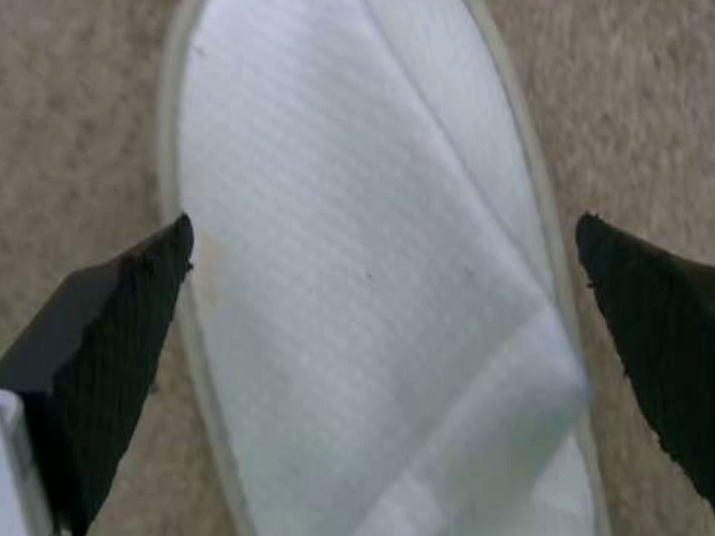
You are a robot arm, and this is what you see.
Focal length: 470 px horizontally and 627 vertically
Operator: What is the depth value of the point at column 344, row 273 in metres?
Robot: Somewhere near 0.142 m.
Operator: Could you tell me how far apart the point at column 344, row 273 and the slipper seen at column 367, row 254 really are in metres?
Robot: Roughly 0.008 m in a straight line.
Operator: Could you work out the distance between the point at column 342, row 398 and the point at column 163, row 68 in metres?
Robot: roughly 0.105 m
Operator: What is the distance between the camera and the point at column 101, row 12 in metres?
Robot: The camera is 0.165 m from the point at column 101, row 12.
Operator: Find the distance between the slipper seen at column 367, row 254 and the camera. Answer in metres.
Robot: That's 0.141 m.
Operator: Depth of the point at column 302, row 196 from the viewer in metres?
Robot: 0.145 m from the camera.
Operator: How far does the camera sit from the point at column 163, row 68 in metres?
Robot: Its depth is about 0.161 m.
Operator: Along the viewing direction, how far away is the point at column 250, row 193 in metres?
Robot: About 0.146 m.
